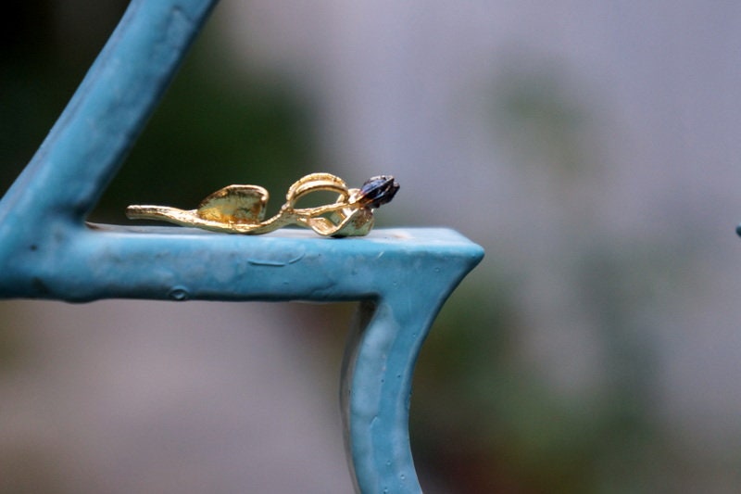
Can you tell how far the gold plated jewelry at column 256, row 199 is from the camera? 22.0 cm
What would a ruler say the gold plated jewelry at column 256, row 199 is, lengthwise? 4.8 cm
